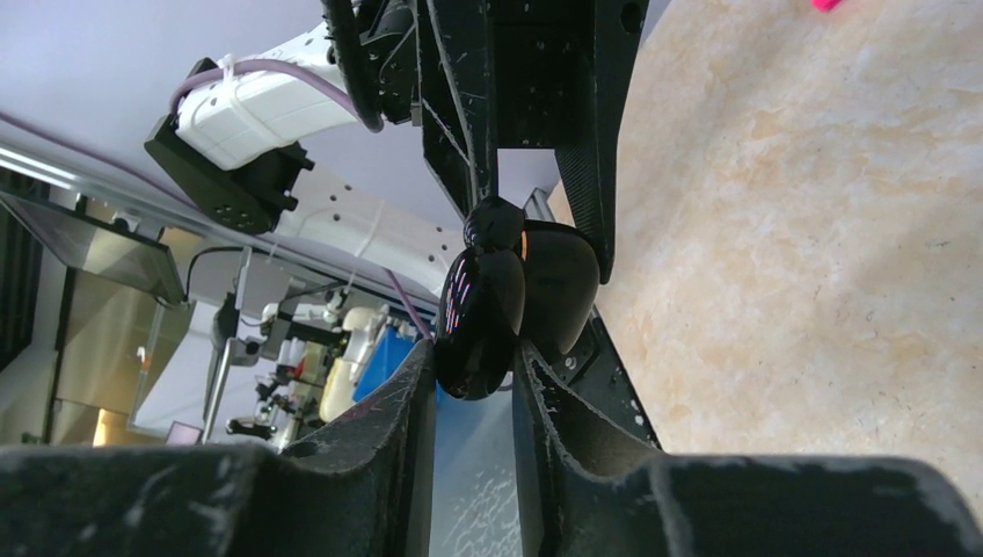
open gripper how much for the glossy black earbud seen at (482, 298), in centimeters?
Probably around 2.2 cm.
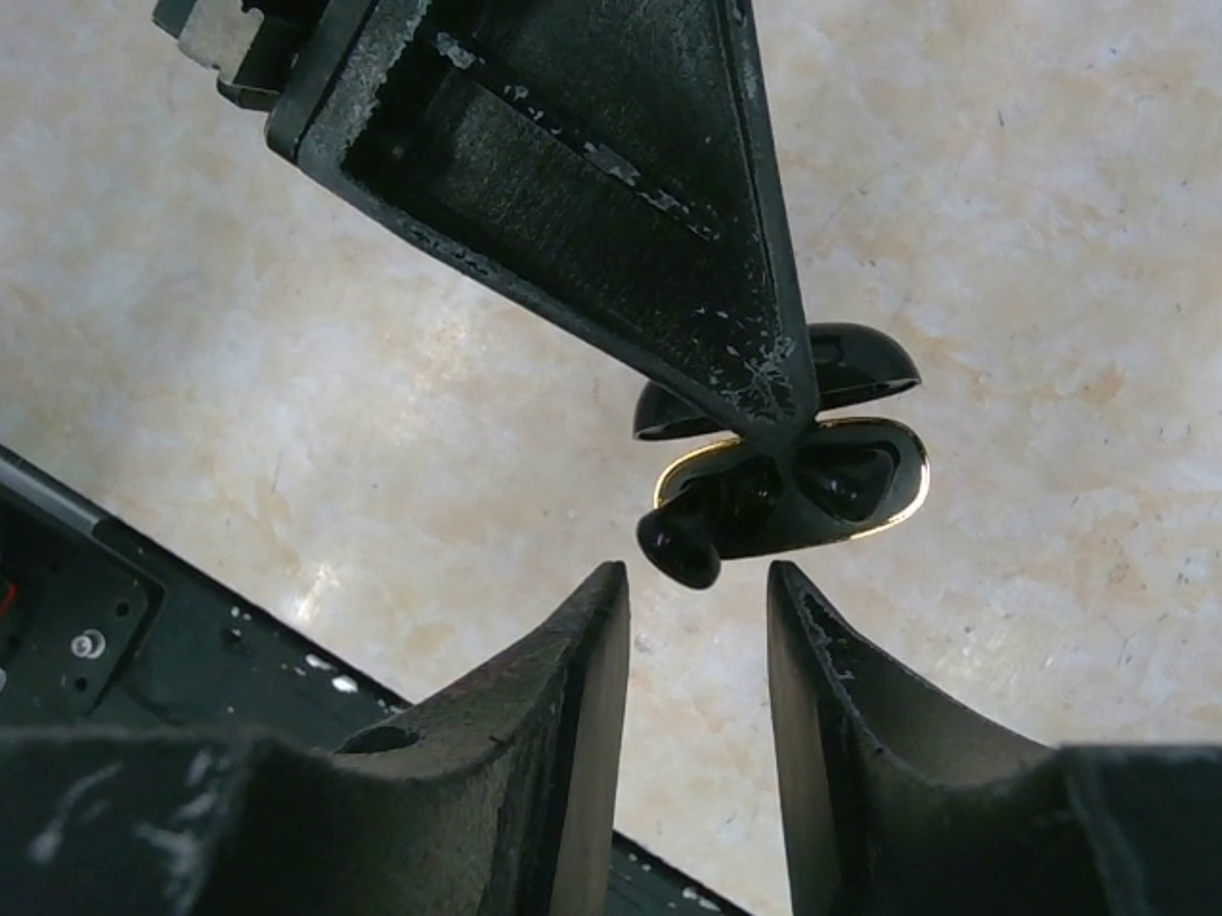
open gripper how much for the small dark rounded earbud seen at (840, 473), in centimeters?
Probably around 1.8 cm.
